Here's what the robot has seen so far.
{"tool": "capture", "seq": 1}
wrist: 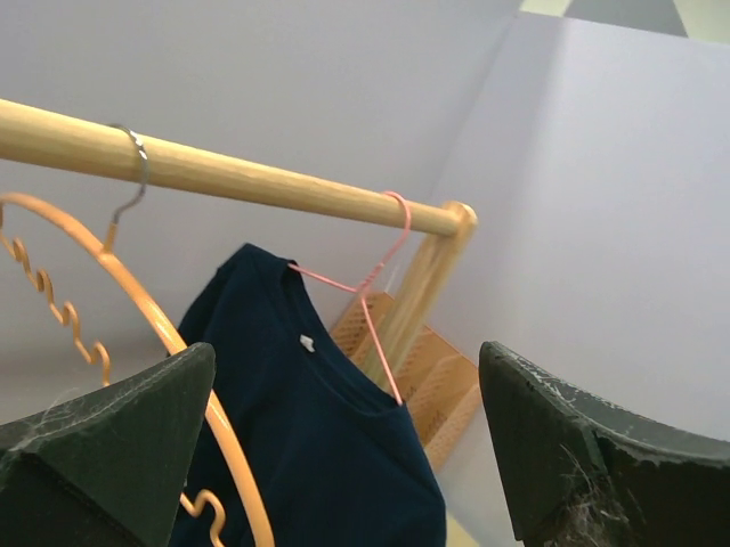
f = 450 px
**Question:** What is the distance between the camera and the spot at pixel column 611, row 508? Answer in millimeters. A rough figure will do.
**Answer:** 69

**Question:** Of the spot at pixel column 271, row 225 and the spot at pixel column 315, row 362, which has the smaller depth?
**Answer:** spot at pixel column 315, row 362

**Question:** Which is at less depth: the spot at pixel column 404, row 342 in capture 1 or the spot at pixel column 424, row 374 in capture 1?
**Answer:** spot at pixel column 404, row 342 in capture 1

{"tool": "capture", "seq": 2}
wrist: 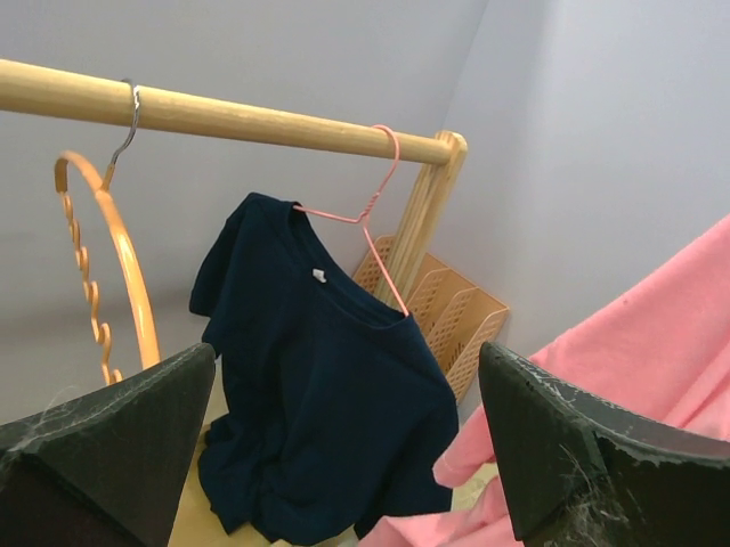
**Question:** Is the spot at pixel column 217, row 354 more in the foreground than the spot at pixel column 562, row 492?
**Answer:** No

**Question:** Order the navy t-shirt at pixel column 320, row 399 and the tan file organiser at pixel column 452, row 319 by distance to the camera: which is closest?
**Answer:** navy t-shirt

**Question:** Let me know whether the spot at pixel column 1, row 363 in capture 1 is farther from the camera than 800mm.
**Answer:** No

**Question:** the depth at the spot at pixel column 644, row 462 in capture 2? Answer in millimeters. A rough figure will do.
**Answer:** 61

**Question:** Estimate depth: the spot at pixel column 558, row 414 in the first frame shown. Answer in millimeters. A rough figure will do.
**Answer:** 88

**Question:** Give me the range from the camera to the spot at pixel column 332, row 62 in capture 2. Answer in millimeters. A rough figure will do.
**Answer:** 730

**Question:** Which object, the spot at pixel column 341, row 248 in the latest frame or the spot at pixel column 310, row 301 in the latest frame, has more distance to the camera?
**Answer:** spot at pixel column 341, row 248 in the latest frame

